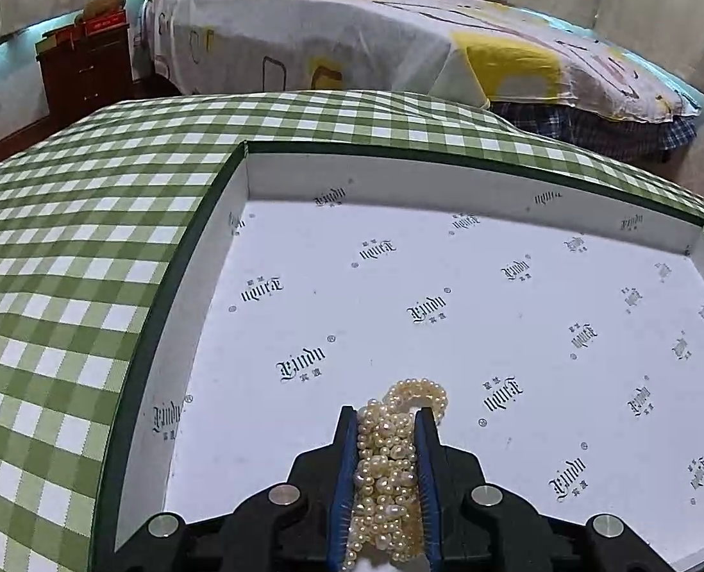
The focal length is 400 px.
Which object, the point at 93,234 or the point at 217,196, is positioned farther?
the point at 93,234

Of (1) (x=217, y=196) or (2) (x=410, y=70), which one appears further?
(2) (x=410, y=70)

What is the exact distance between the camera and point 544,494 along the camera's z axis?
0.111 m

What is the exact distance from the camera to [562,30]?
3.916ft

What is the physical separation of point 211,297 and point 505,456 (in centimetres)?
13.3

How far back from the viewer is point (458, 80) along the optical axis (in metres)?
0.392

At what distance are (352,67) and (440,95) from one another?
0.543ft

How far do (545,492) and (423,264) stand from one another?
11.6 centimetres

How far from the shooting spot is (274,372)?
0.142m

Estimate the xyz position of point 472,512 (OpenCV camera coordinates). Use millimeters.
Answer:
(23, 43, 64)

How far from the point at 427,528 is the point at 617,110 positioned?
0.892m

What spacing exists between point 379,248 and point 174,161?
16.8 cm

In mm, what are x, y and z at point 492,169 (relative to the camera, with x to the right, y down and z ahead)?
(77, -67, 205)

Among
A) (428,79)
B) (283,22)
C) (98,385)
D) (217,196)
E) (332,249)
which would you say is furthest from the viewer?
(283,22)

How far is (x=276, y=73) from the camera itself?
0.663 meters

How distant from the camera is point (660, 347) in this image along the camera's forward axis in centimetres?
16.1

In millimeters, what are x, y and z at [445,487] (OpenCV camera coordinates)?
(19, 42, 73)

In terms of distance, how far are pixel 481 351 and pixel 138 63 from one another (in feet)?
7.464

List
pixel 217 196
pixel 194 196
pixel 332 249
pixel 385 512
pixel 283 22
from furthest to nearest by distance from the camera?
pixel 283 22
pixel 194 196
pixel 332 249
pixel 217 196
pixel 385 512

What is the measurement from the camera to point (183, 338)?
134 mm

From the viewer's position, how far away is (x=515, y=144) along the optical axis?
0.955 ft

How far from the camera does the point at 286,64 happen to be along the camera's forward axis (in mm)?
624

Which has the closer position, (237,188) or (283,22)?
(237,188)
